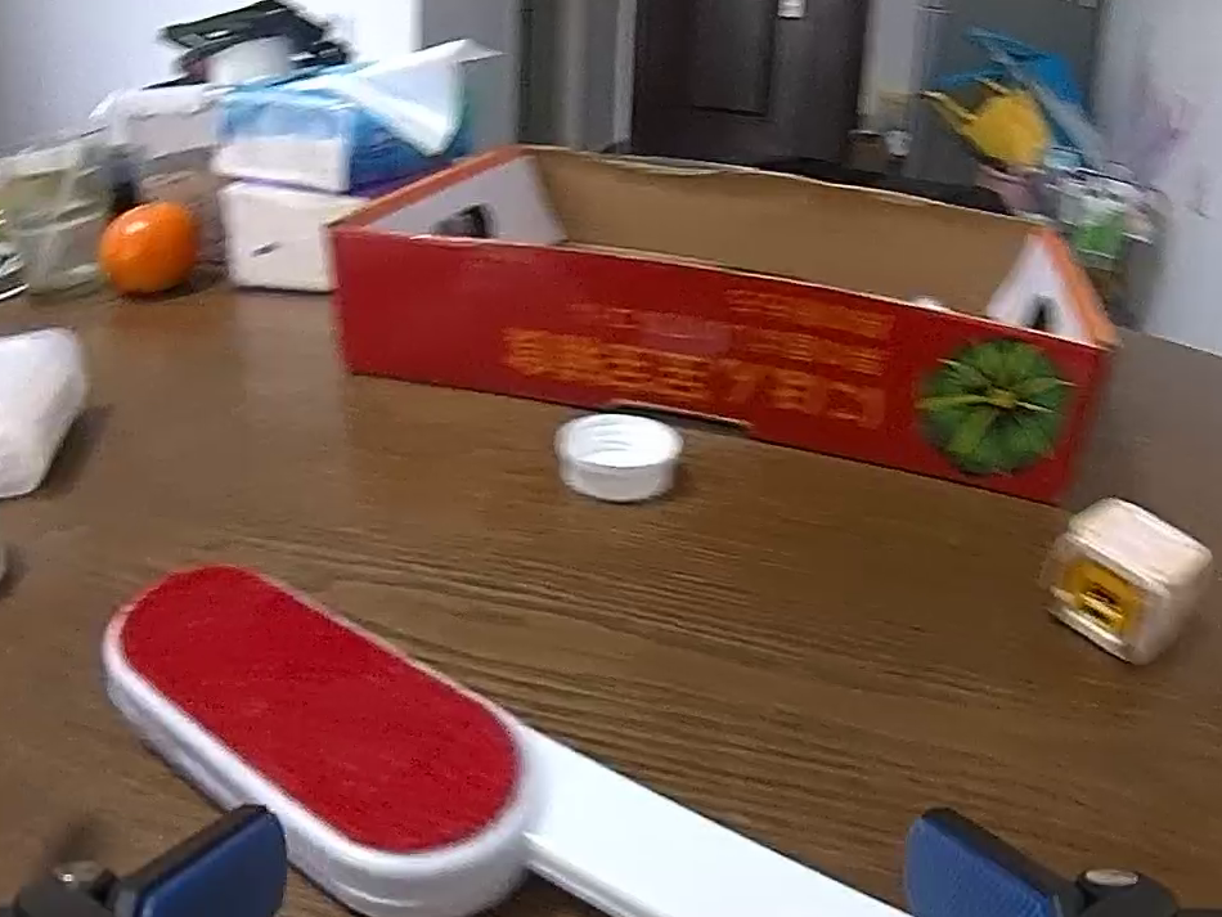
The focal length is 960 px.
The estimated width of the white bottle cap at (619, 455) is 4.4 cm.
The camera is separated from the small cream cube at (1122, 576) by 26.9 cm.
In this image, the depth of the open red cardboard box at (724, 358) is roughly 36.7 cm.
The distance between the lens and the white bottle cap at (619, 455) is 33.9 cm.
